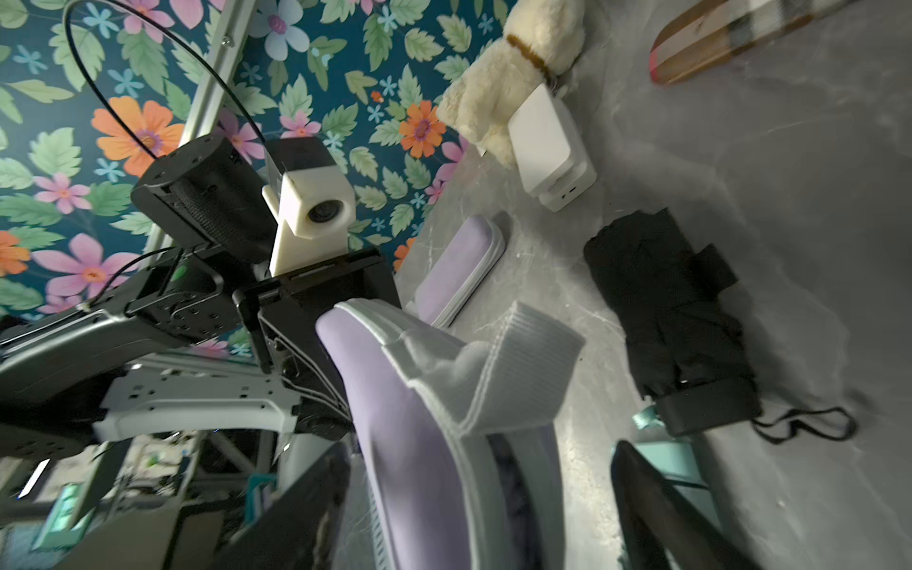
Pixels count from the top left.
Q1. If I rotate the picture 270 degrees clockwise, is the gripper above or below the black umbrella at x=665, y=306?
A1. below

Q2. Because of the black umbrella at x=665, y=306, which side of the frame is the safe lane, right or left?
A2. left

